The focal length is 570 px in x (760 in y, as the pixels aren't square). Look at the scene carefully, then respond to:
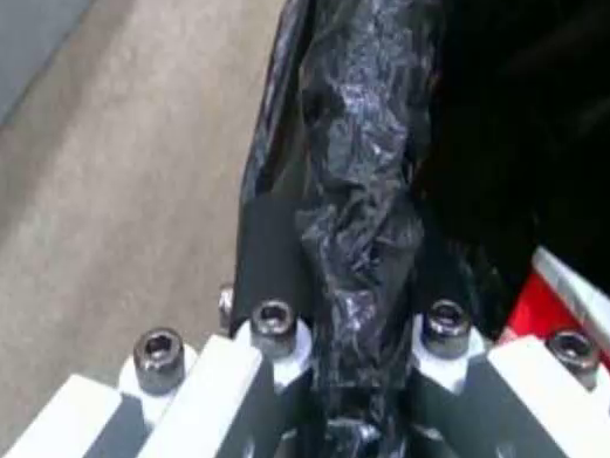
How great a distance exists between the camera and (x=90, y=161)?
49.9 centimetres

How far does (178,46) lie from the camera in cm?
54.2

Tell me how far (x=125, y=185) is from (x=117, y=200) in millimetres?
13

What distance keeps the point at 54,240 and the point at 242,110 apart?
7.20 inches

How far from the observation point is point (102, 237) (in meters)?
0.475

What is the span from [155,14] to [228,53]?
8.4 cm

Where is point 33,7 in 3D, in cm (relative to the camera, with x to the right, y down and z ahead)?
(-23.6, -14.4, 47.9)

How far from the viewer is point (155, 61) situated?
53.7 centimetres

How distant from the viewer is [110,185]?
0.491 m

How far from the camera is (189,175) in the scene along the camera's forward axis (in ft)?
1.628

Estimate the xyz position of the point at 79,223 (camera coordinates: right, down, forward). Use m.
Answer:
(-0.192, -0.004, 0.479)

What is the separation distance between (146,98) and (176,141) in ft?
0.153

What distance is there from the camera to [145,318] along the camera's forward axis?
0.453m

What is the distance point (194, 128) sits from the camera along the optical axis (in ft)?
1.680

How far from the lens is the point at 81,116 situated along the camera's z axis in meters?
0.513

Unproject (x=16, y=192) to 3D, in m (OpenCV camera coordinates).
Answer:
(-0.250, -0.024, 0.487)

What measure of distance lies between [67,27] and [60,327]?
22.3 cm
